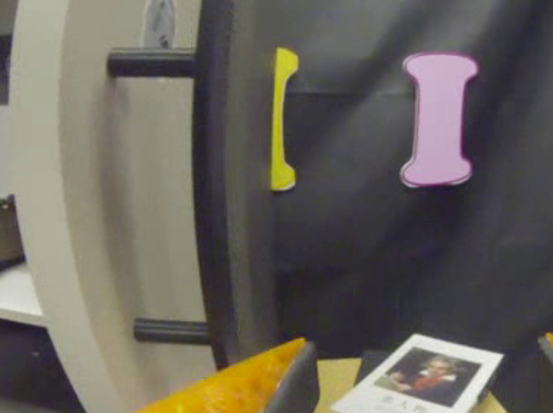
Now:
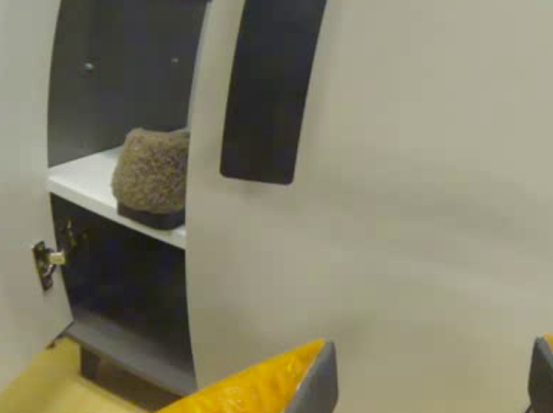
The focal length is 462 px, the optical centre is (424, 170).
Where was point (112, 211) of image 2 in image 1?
out of view
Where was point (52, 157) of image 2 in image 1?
out of view
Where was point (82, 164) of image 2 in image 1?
out of view
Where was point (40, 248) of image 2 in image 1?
out of view
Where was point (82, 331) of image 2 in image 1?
out of view
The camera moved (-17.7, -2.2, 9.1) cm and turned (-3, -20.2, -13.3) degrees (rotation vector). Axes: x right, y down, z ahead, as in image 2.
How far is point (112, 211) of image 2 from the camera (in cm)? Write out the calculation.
Same point in image 1: out of view, so can't triangulate
Depth ~ 32.9 cm
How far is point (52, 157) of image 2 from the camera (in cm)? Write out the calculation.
Same point in image 1: out of view, so can't triangulate
Depth ~ 34.5 cm
